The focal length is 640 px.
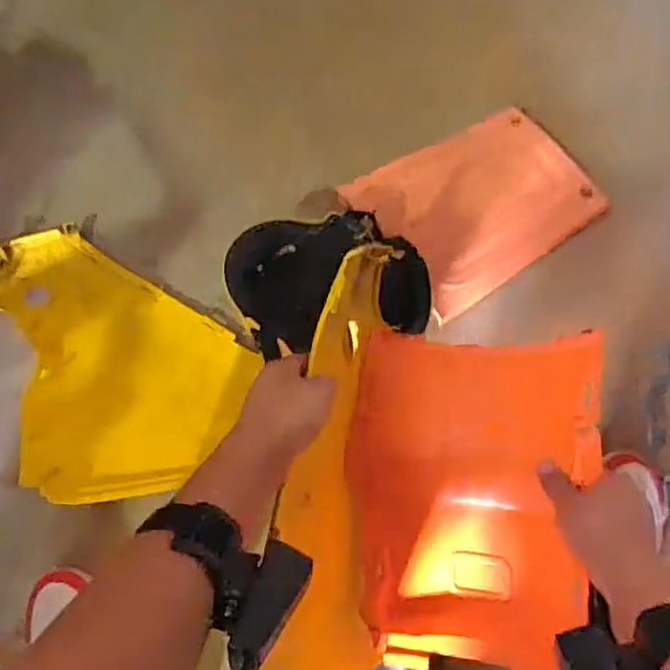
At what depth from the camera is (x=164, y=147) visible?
43.74 inches

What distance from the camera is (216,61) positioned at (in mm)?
1209

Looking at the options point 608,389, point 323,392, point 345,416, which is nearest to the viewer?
point 323,392

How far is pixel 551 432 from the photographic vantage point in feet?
1.971

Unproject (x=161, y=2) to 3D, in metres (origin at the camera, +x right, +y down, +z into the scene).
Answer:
(-0.324, -0.621, 1.192)

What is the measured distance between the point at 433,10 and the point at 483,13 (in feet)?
0.342

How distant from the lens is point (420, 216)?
3.139ft

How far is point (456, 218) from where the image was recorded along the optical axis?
3.128 feet

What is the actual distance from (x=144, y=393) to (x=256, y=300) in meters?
0.194

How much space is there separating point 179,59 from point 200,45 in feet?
0.170

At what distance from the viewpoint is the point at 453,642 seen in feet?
2.054

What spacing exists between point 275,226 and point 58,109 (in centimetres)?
57.2

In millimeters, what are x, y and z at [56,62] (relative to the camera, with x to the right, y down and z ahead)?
(-506, -495, 1161)

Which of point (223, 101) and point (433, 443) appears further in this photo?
point (223, 101)

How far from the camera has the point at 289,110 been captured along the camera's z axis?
1254 millimetres

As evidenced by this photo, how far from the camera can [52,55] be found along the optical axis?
1.168 metres

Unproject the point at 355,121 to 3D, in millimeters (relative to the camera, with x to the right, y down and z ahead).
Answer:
(42, -441, 1315)

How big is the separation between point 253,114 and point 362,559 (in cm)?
86.9

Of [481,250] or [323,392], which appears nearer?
[323,392]

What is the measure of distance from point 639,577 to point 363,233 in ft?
1.731

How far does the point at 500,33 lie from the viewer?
132.7 cm

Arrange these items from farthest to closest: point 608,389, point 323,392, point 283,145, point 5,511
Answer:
point 283,145, point 608,389, point 5,511, point 323,392
